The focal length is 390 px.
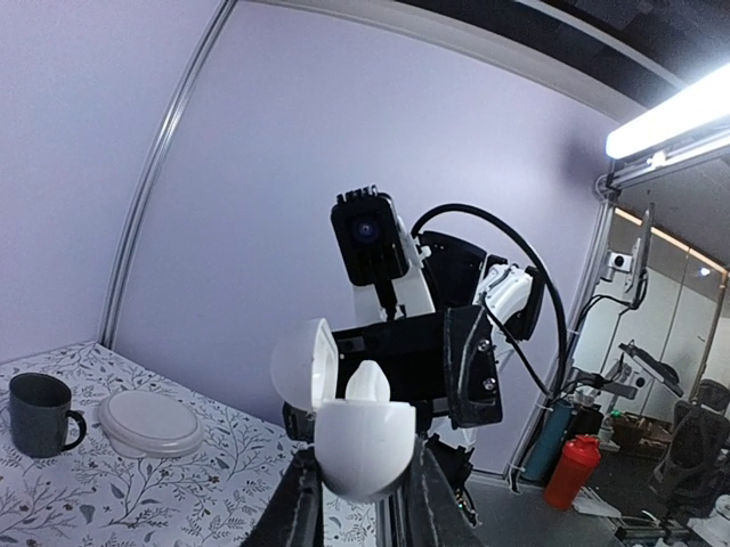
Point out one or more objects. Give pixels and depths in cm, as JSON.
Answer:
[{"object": "white round dish", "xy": [149, 423], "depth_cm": 52.6}, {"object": "dark mug", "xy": [40, 413], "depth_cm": 33.6}, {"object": "case", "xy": [363, 448], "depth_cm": 7.2}, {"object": "earbud", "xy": [367, 382], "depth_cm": 9.4}]

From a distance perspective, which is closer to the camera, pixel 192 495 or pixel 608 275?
pixel 192 495

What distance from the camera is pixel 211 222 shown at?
810 mm

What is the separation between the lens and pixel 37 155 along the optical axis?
46.9cm

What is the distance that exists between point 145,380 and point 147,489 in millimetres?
355

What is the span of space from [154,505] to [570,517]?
2.611 ft

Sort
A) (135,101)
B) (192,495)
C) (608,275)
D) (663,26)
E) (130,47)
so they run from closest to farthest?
(192,495) → (130,47) → (135,101) → (608,275) → (663,26)

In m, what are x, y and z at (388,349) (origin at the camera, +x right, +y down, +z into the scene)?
(0.015, 0.047, 0.222)

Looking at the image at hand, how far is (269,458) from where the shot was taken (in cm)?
61.6

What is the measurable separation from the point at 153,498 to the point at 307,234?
1.881ft

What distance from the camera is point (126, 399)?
55.8 cm

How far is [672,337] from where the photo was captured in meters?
3.386

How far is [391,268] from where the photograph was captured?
0.230 m

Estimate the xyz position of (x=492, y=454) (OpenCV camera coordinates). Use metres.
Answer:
(0.303, 0.431, 0.799)

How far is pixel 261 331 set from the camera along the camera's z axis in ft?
2.640

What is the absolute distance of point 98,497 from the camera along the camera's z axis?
0.344 meters

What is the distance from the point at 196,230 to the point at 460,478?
0.719 meters

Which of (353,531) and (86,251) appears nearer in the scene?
(353,531)
